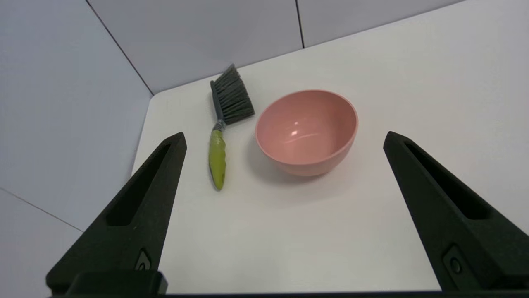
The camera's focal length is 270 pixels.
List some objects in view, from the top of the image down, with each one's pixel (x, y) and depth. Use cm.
1. green handled brush: [232, 104]; 52.3 cm
2. pink bowl: [308, 133]; 45.1 cm

